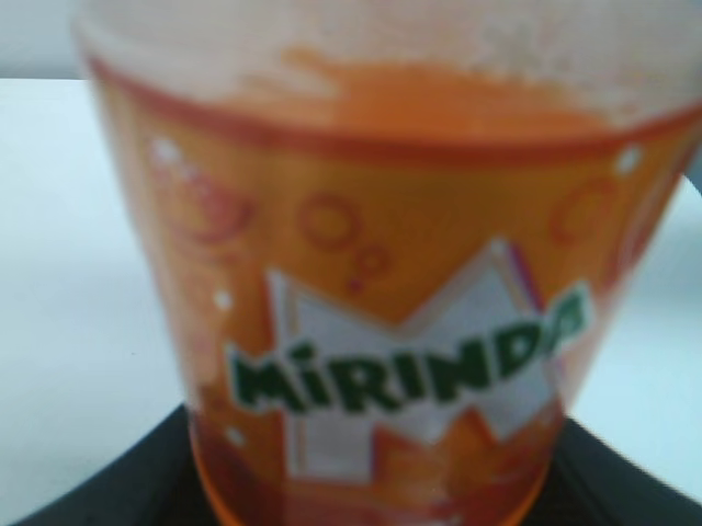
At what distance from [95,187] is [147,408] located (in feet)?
0.43

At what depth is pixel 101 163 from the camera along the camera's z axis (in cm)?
29.5

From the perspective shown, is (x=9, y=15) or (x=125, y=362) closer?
(x=125, y=362)

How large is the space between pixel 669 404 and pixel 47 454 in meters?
0.24

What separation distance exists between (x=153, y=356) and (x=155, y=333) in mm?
11

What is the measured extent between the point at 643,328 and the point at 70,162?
29.9 cm

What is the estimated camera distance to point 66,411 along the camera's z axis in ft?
0.66

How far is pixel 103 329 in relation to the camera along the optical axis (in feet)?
0.74

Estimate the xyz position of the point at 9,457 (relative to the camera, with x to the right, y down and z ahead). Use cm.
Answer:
(-11.9, 7.3, 18.8)

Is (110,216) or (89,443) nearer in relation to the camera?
(89,443)

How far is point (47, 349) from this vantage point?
0.22m

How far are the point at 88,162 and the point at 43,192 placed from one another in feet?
0.09

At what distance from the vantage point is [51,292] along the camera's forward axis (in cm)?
23.6

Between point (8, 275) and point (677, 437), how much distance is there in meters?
0.29

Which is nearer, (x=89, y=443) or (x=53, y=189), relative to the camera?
(x=89, y=443)

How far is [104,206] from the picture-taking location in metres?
0.27

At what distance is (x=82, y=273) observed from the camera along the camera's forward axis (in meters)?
0.24

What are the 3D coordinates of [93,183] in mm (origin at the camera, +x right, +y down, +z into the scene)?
(-136, -34, 284)

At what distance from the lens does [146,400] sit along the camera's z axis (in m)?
0.21

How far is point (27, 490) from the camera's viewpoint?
0.592 feet

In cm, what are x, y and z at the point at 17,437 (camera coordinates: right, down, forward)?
(-12.0, 6.7, 19.3)
